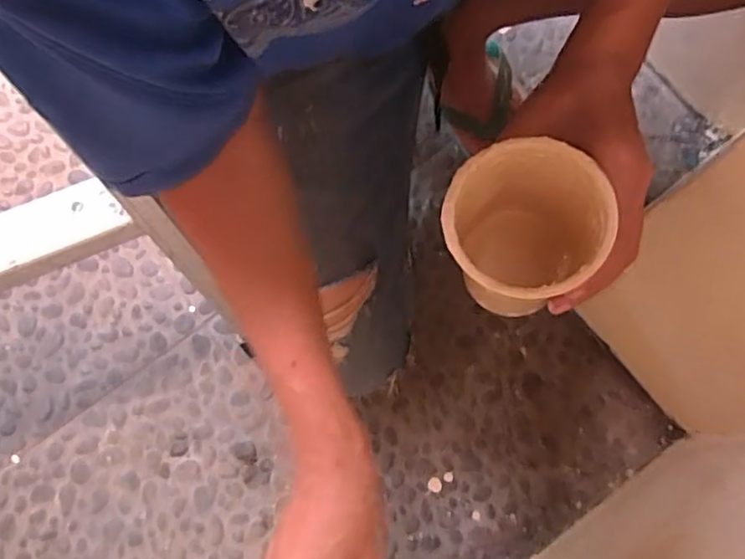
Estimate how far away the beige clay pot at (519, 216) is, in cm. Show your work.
Endpoints: (532, 136), (531, 314)
Real span ~ 10.7 cm
Span in the image = sqrt((532 - 531)**2 + (314 - 136)**2) = 178 px
Focal length ~ 630 px
Distance from the camera = focal length * real span / span in the image = 630 * 10.7 / 178 = 37.9 cm
